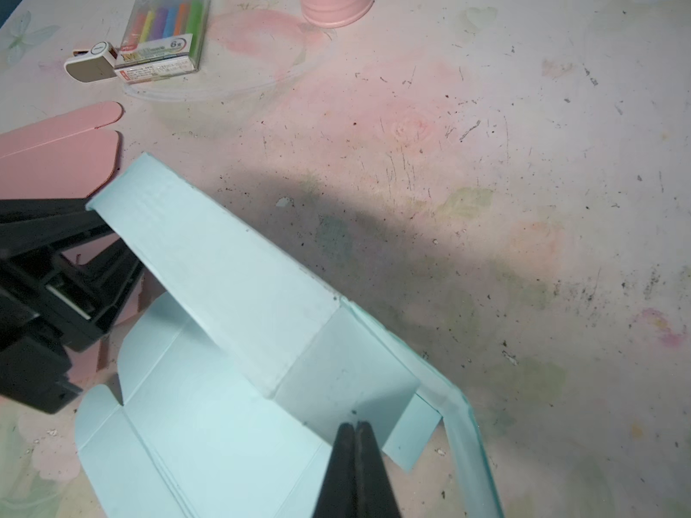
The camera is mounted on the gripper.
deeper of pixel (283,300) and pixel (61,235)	Pixel (61,235).
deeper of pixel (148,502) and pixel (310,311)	Pixel (148,502).
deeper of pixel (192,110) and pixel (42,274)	Pixel (192,110).
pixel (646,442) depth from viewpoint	7.0in.
